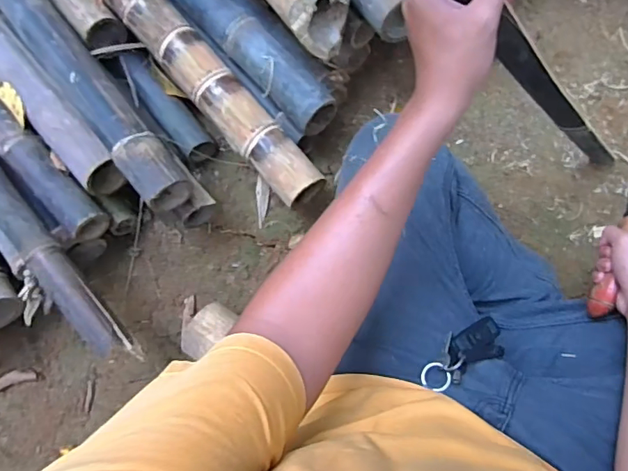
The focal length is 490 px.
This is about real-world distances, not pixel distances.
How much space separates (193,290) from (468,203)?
52.0 cm

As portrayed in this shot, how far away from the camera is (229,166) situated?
96.1 cm

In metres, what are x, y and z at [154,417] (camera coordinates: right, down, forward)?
(-0.093, 0.110, 0.304)

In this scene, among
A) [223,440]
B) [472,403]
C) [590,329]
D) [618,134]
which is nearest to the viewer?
[223,440]

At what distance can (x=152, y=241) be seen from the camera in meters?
0.966

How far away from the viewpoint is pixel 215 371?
13.51 inches

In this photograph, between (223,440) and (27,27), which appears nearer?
(223,440)

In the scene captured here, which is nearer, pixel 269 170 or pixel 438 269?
pixel 438 269

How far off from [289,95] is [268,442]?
61.7cm

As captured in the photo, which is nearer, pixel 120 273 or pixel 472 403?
pixel 472 403

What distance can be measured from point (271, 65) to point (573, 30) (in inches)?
20.35

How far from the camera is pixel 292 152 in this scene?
80.5 centimetres

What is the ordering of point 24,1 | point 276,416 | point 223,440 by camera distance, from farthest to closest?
point 24,1 → point 276,416 → point 223,440

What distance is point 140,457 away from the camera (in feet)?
0.878

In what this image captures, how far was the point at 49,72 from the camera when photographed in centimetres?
88.8

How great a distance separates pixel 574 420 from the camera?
486 mm

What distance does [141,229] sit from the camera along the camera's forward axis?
0.972 meters

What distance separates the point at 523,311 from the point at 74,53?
0.779 m

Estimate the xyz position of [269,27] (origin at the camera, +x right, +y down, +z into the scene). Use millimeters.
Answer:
(-65, -343, 875)

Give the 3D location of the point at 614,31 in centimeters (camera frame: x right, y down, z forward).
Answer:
(52.3, -35.3, 82.0)

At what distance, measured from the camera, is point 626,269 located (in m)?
0.517

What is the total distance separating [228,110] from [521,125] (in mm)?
491

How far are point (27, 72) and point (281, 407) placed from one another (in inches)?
32.58
